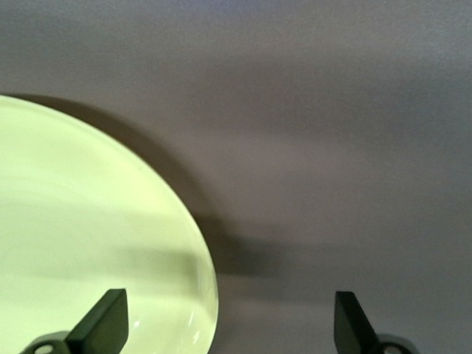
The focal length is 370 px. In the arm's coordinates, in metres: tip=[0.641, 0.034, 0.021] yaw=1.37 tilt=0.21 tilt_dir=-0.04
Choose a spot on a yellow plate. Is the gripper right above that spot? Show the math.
Yellow plate: at (63, 218)
Where the gripper would land: (236, 270)
Offset right in the picture ~ -0.078 m
Offset up in the picture ~ 0.034 m
Picture right, in the arm's axes = (cos(yaw), sin(yaw)) = (cos(1.37), sin(1.37)) = (0.199, 0.980)
Picture up, in the arm's axes = (-sin(yaw), cos(yaw)) = (-0.980, 0.199)
Move = offset right * picture right + offset up * picture up = -0.078 * (0.199, 0.980) + 0.034 * (-0.980, 0.199) = (-0.049, -0.070) m
Target = tip + move = (0.641, 0.034) + (-0.049, -0.070) = (0.592, -0.036) m
Length of the move = sqrt((-0.049)**2 + (-0.070)**2) = 0.085 m
Lined up (within 0.02 m)? 0.085 >= 0.02, so no
